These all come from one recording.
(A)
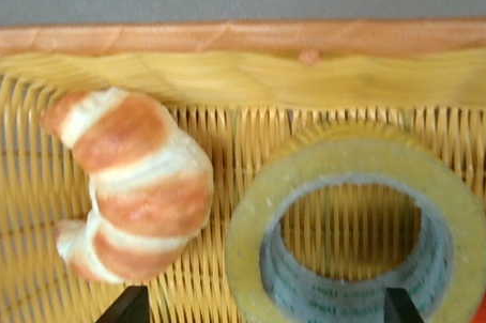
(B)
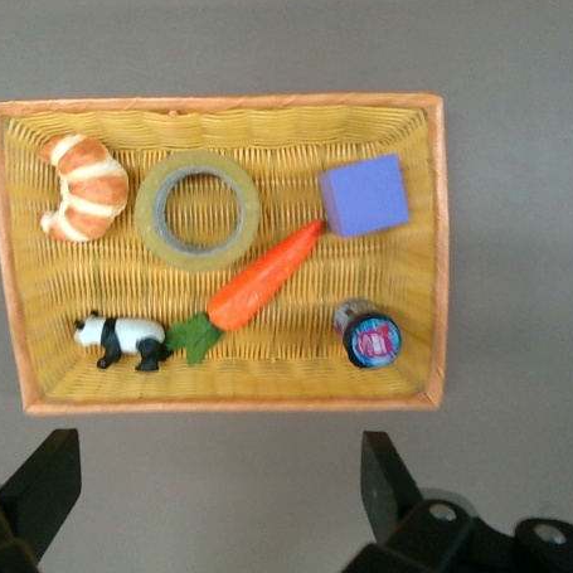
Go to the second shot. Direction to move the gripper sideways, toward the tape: left.
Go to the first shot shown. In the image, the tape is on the right.
